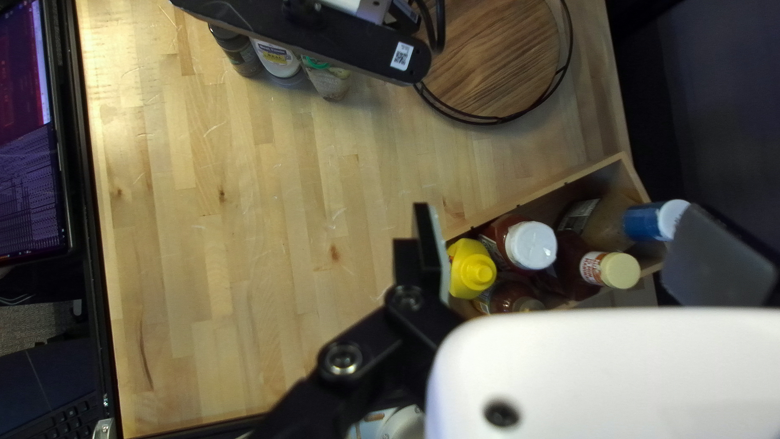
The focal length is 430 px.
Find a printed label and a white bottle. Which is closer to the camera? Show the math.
Printed label: at (591, 259), depth ≈ 44.5 cm
White bottle: at (280, 61), depth ≈ 52.7 cm
Comparison: 44.5 < 52.7
Closer: printed label
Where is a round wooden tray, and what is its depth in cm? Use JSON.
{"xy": [491, 73], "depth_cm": 60.3}
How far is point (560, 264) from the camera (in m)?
0.49
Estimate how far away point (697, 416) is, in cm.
6.5
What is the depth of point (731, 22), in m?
0.64
